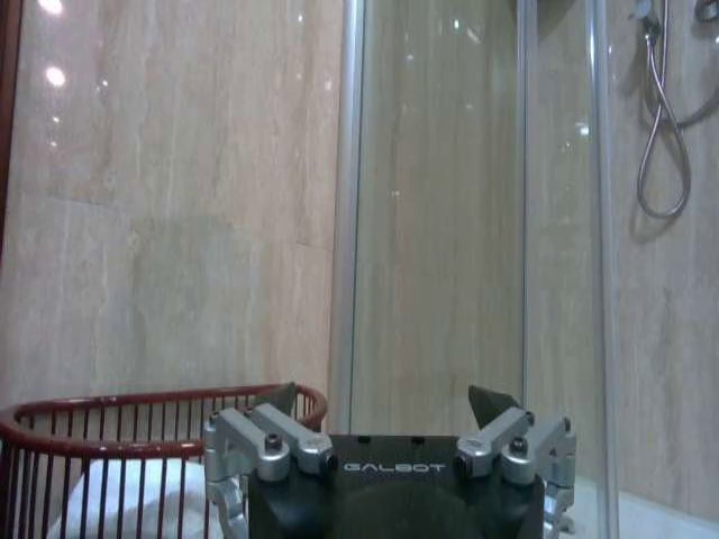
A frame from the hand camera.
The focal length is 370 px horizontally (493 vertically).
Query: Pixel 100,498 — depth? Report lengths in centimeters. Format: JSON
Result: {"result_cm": 33.6}
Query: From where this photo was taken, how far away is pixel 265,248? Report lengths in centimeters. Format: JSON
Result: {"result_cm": 65.8}
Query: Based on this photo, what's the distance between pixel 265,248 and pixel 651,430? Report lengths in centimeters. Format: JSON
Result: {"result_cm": 111.2}
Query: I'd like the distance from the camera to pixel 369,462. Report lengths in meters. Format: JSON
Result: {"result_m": 0.129}
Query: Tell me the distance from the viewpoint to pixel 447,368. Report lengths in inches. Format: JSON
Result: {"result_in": 22.5}
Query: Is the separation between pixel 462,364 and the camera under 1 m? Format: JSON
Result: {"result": true}
